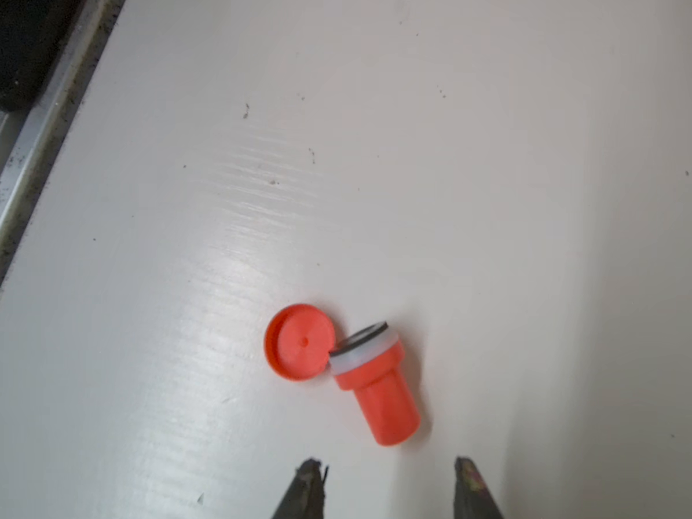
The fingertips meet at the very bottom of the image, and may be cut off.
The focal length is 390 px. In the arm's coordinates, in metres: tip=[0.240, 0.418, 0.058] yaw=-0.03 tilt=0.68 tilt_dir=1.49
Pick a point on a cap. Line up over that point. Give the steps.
Cap: pixel (300, 342)
Going straight down, the gripper lands at: (385, 450)
Error right in the picture ≈ -0.032 m
Error up in the picture ≈ 0.034 m
Picture right, in the arm's axes = (cos(yaw), sin(yaw)) = (cos(-0.03), sin(-0.03)) = (1.000, -0.030)
Picture up, in the arm's axes = (-sin(yaw), cos(yaw)) = (0.030, 1.000)
Move = error right * picture right + error up * picture up = -0.032 * (1.000, -0.030) + 0.034 * (0.030, 1.000) = (-0.031, 0.035) m
Target = tip + move = (0.240, 0.418) + (-0.031, 0.035) = (0.209, 0.453) m
Length of the move = sqrt((-0.031)^2 + 0.035^2) = 0.047 m
Already lined up (within 0.02 m)? 0.047 >= 0.02, so no
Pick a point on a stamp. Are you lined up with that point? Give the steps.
Stamp: pixel (376, 391)
Going straight down, the gripper lands at: (385, 450)
Error right in the picture ≈ -0.004 m
Error up in the picture ≈ 0.019 m
Picture right, in the arm's axes = (cos(yaw), sin(yaw)) = (cos(-0.03), sin(-0.03)) = (1.000, -0.030)
Picture up, in the arm's axes = (-sin(yaw), cos(yaw)) = (0.030, 1.000)
Move = error right * picture right + error up * picture up = -0.004 * (1.000, -0.030) + 0.019 * (0.030, 1.000) = (-0.003, 0.019) m
Target = tip + move = (0.240, 0.418) + (-0.003, 0.019) = (0.237, 0.437) m
Length of the move = sqrt((-0.003)^2 + 0.019^2) = 0.019 m
Lined up (within 0.02 m)? 0.019 < 0.02, so yes
